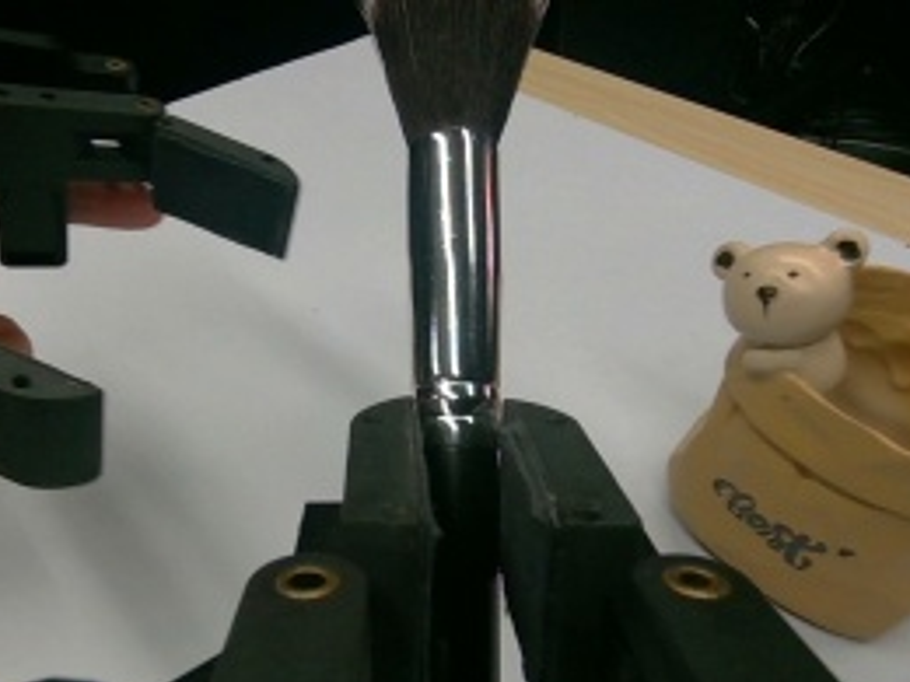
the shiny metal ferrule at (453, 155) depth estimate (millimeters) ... 88
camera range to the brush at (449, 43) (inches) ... 3.5
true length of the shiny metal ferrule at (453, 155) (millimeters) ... 36
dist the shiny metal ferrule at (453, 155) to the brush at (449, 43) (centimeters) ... 1.4
